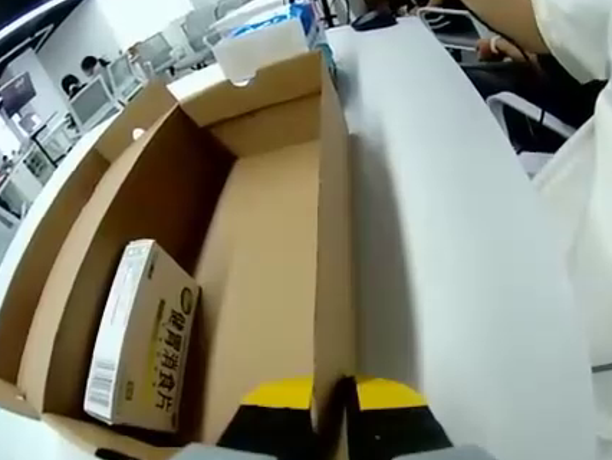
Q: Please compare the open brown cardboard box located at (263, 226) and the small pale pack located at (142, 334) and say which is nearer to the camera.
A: the small pale pack
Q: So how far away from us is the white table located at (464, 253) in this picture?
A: The camera is 7.2 inches from the white table located at (464, 253).
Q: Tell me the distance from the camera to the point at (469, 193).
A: Depth: 8.3 inches.
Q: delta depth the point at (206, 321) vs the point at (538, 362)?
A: About 3.4 inches.
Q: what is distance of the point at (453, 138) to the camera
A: About 10.0 inches.
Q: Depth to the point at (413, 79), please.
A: 13.6 inches.
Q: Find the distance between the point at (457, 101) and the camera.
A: It's about 11.4 inches away.
